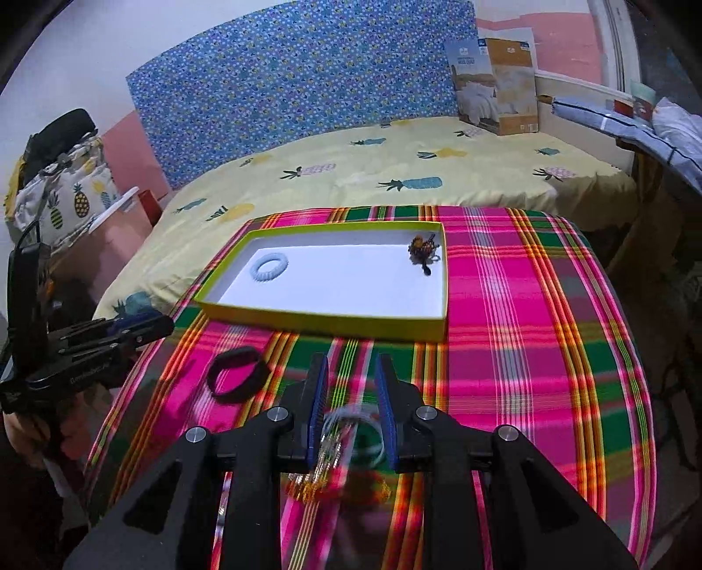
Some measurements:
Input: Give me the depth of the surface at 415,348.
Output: Looking through the camera, the surface at 415,348 is about 228 millimeters away.
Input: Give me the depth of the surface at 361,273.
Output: Looking through the camera, the surface at 361,273 is about 313 millimeters away.
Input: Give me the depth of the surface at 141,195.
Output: Looking through the camera, the surface at 141,195 is about 1029 millimeters away.
